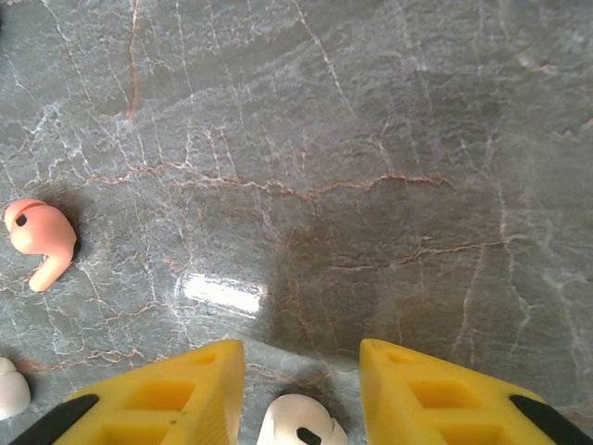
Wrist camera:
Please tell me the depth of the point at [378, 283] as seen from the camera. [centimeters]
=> 8.7
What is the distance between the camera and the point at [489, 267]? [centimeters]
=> 7.8
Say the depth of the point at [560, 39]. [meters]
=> 0.065
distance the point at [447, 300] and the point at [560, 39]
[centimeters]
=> 5.6
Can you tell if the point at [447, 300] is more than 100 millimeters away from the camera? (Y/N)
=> N
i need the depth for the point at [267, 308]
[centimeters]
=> 9.8
